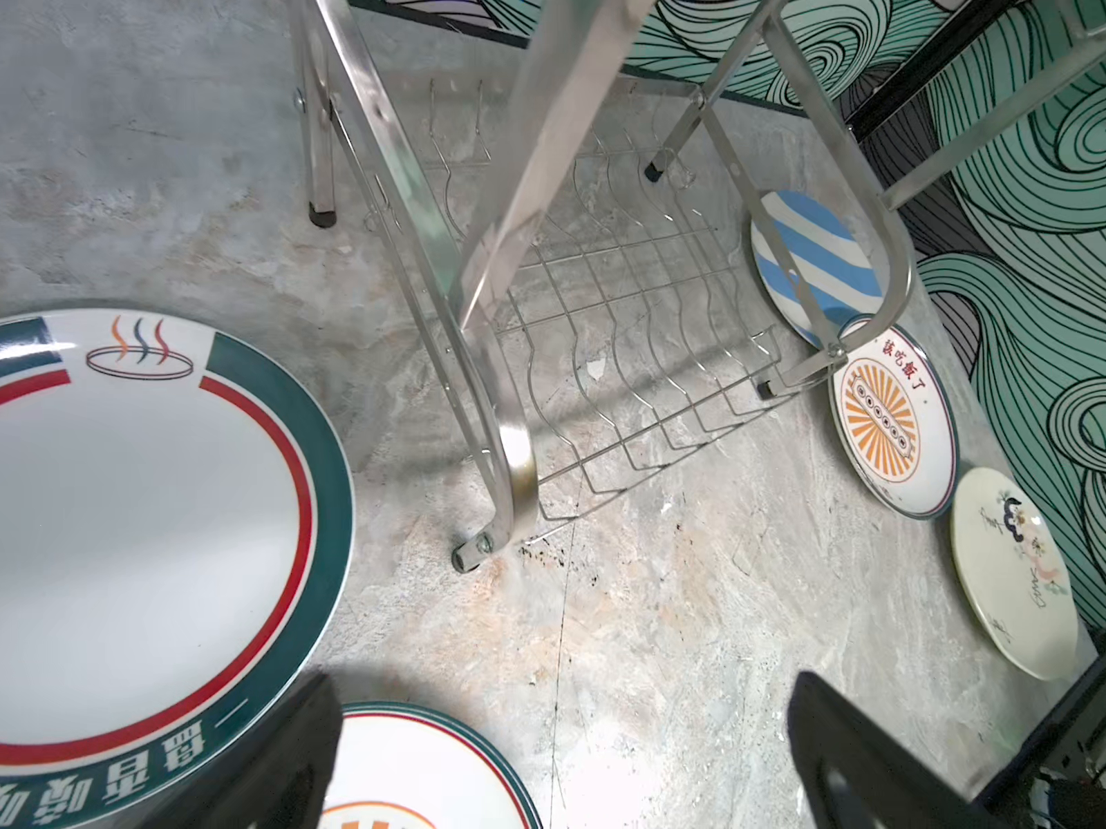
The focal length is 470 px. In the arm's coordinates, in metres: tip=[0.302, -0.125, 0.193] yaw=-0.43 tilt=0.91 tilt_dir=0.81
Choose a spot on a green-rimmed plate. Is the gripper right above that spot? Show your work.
Green-rimmed plate: at (104, 517)
Where the gripper would land: (429, 650)
Error right in the image ≈ -0.152 m
Error up in the image ≈ 0.057 m
Image right, in the arm's axes = (cos(yaw), sin(yaw)) = (cos(-0.43), sin(-0.43)) = (0.909, -0.417)
Image up, in the arm's axes = (-sin(yaw), cos(yaw)) = (0.417, 0.909)
Move = error right × image right + error up × image up = -0.152 × (0.909, -0.417) + 0.057 × (0.417, 0.909) = (-0.114, 0.115) m
Target = tip + move = (0.302, -0.125) + (-0.114, 0.115) = (0.188, -0.010) m
Length of the move = √((-0.114)² + 0.115²) = 0.162 m
Lined up (within 0.02 m)? 0.162 ≥ 0.02, so no
